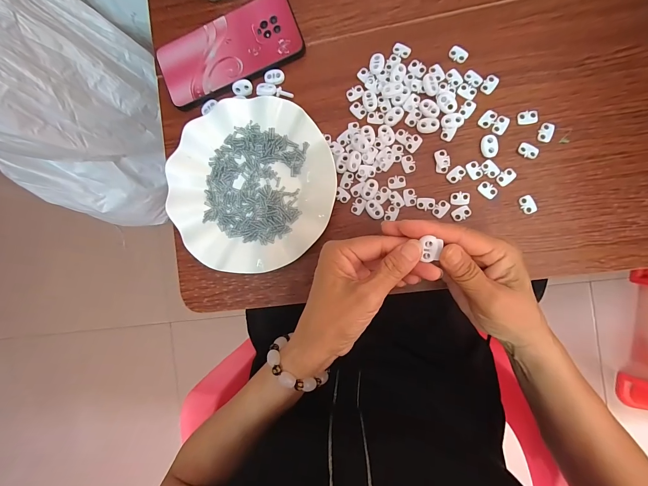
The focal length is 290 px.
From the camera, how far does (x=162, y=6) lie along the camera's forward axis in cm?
36.4

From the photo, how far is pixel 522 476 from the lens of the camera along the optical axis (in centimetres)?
37.9

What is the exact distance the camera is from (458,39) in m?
0.31

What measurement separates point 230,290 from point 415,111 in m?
0.29

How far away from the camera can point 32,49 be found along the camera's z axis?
441 millimetres

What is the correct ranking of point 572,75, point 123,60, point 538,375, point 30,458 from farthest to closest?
point 30,458
point 123,60
point 572,75
point 538,375

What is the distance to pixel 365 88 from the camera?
0.32m

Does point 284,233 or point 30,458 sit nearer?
point 284,233

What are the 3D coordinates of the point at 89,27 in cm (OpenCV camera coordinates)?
(-40.5, -37.3, 50.7)

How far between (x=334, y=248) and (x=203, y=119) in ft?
0.72

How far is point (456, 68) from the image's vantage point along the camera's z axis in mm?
309

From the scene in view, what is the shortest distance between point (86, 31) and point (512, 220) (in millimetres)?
718

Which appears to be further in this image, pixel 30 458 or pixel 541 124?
pixel 30 458

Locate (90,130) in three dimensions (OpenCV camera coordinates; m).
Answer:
(-0.406, -0.195, 0.509)

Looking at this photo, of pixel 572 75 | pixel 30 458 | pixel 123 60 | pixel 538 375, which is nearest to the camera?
pixel 538 375

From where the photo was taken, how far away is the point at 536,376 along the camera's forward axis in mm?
254

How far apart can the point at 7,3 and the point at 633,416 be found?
1.93 metres

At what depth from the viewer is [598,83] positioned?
0.965 ft

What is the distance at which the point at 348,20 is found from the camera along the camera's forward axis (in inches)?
12.99

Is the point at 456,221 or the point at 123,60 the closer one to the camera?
the point at 456,221

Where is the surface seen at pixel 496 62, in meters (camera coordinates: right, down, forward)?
(0.181, -0.189, 0.306)

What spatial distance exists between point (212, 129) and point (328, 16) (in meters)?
0.18

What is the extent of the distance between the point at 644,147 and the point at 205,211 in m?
0.46
